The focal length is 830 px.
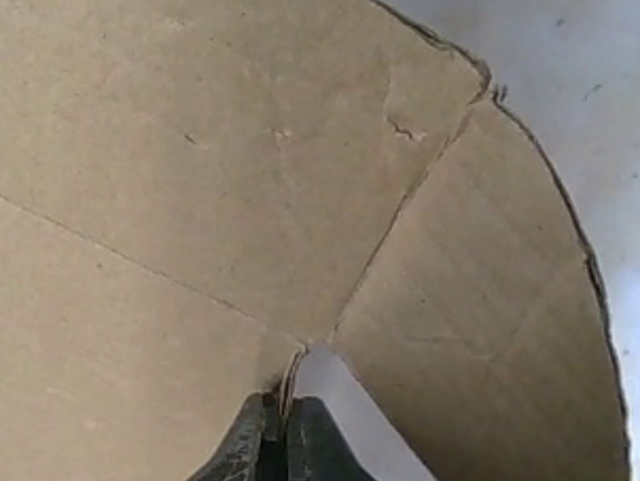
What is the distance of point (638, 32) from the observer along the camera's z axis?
0.777ft

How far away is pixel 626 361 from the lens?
25.4 cm

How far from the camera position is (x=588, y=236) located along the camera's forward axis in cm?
25.1

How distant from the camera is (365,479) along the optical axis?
98mm

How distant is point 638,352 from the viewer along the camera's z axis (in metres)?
0.252

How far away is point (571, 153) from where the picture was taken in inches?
9.78
